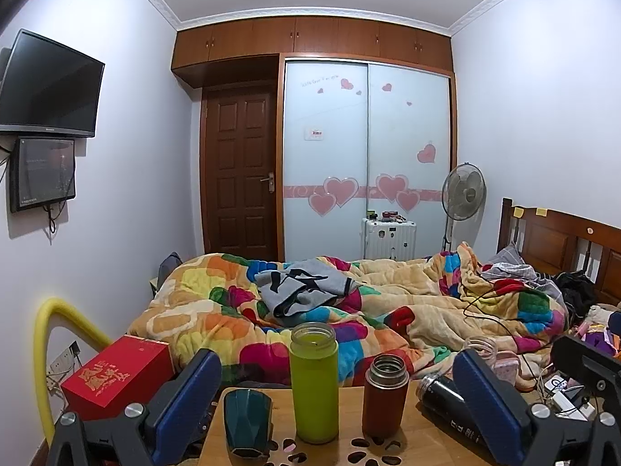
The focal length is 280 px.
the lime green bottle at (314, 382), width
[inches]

2.3 in

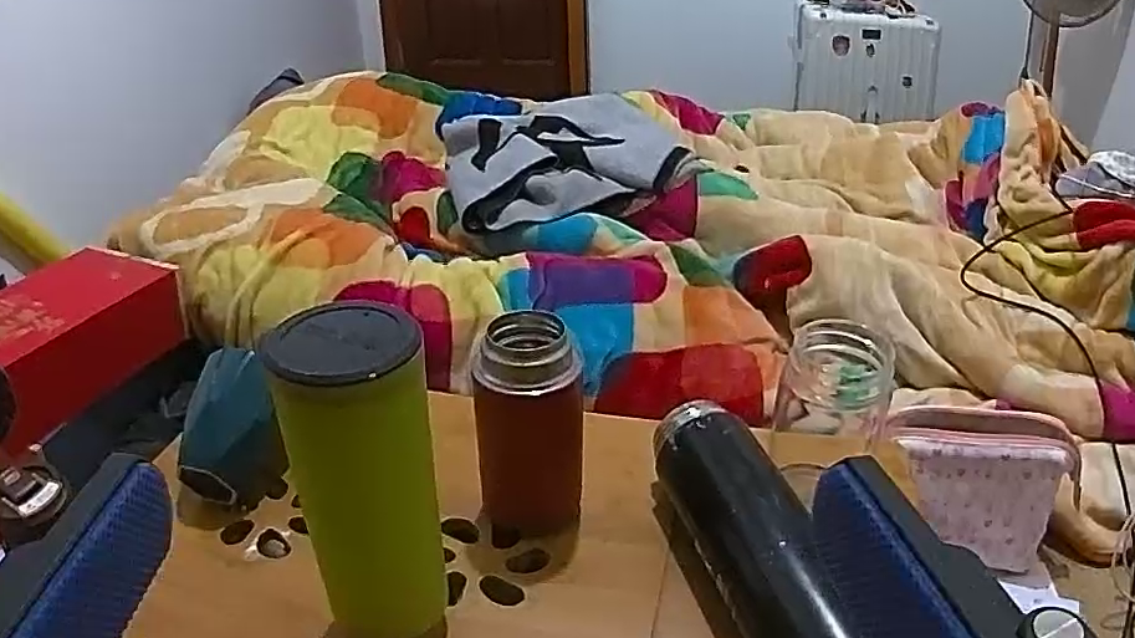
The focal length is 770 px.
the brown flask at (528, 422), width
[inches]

2.3 in

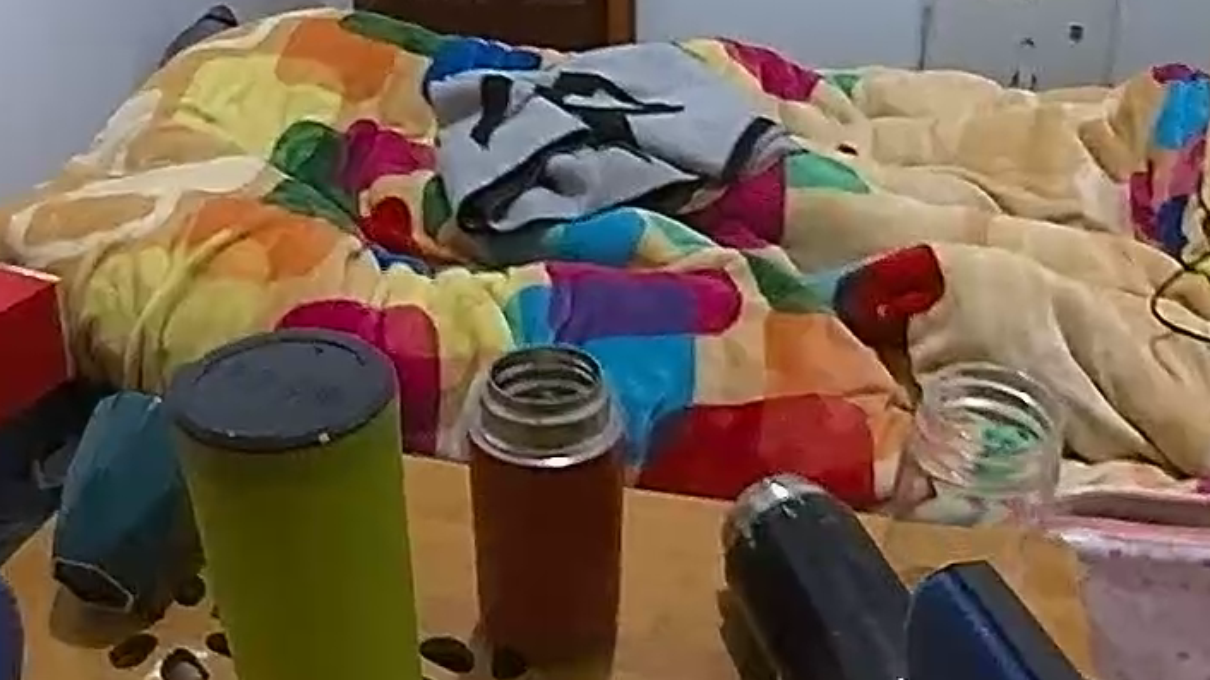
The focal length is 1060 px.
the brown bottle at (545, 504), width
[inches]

2.2 in

